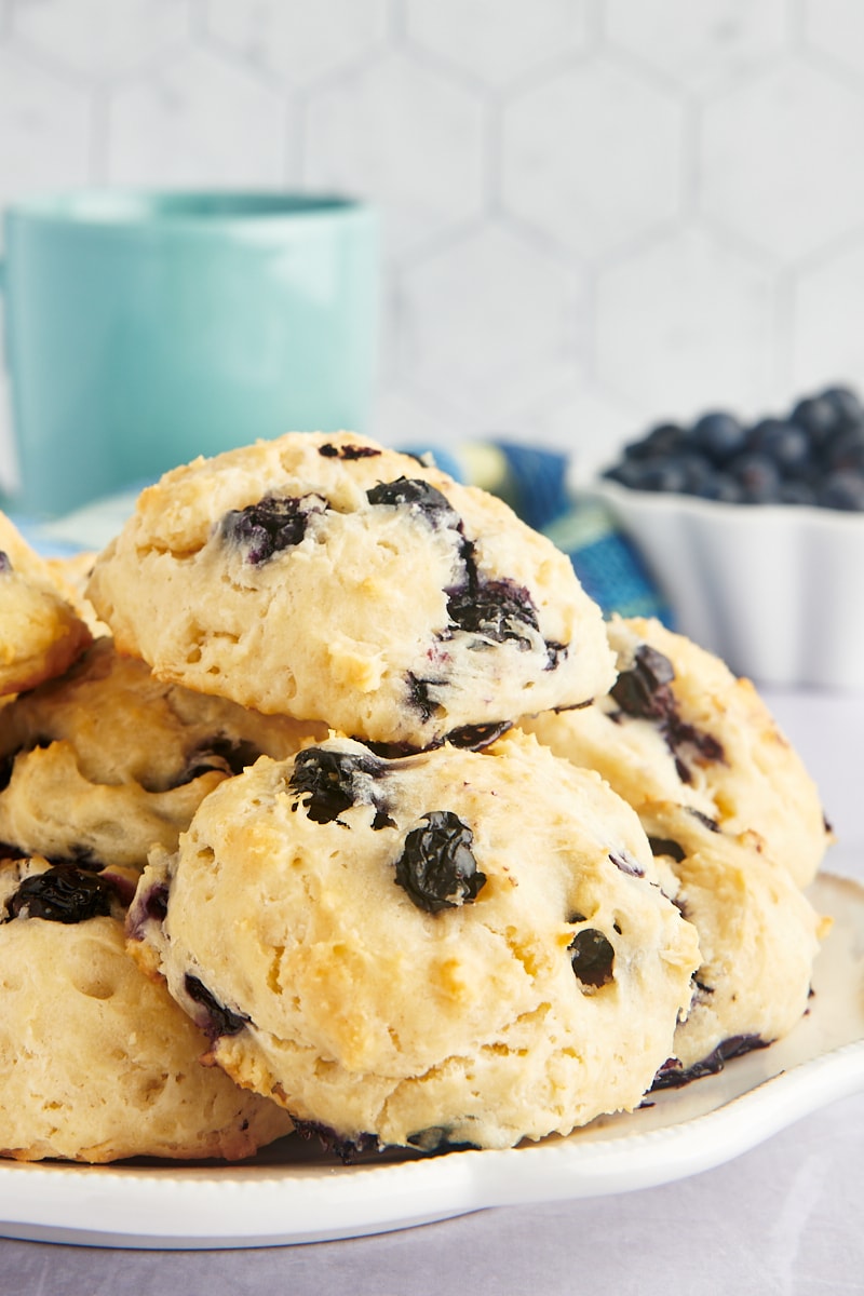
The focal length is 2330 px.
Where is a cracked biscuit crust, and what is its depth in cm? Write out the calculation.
Position in the image: (421, 941)
Endpoints: (134, 902), (689, 980)
Span in the image = √((689 − 134)² + (980 − 902)²) = 560 px
Actual span ≈ 7.0 cm
Depth = focal length × actual span / span in the image = 2330 × 7.0 / 560 = 29.1 cm
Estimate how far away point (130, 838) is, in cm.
32.0
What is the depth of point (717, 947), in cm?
31.9
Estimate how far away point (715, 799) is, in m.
0.35
